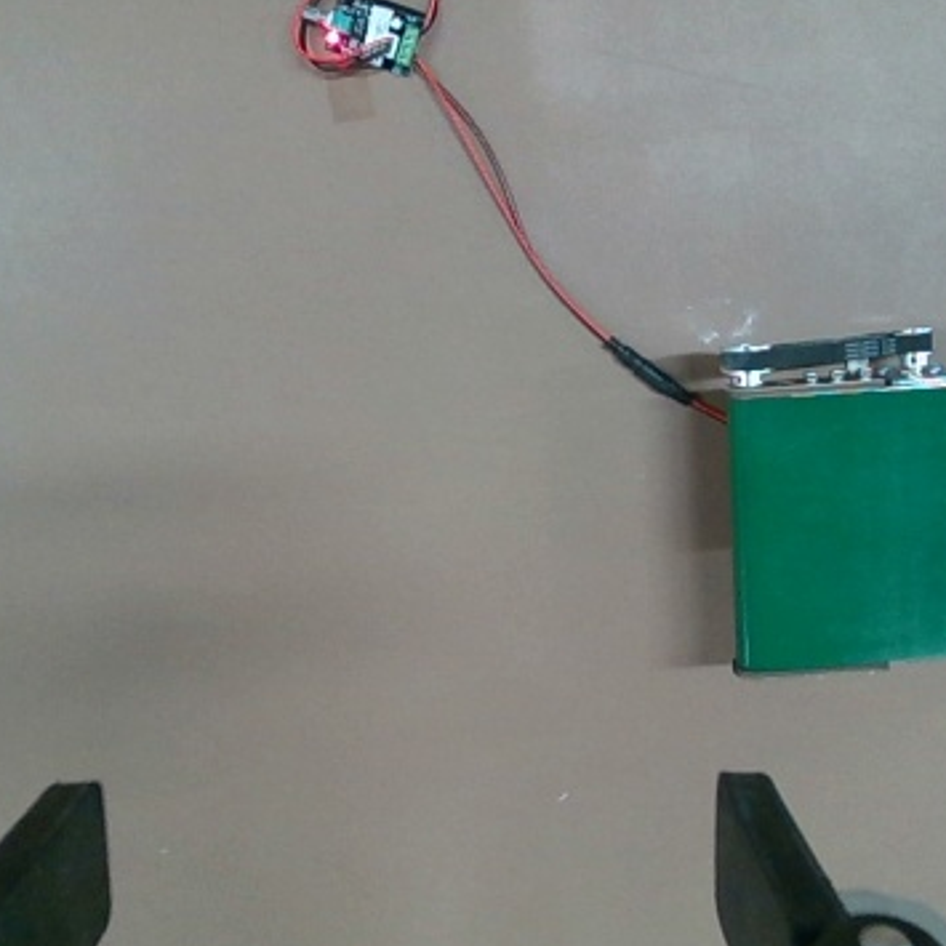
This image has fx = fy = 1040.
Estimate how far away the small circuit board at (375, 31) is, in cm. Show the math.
Real size: about 5.1 cm
Endpoints: (329, 15), (417, 46)
Size in pixels = sqrt((417 - 329)^2 + (46 - 15)^2) = 93 px
Depth = focal length * real size / size in pixels = 1040 * 5.1 / 93 = 57.0 cm
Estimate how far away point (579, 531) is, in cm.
61.5
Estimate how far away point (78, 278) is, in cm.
59.0
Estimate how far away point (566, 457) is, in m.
0.61
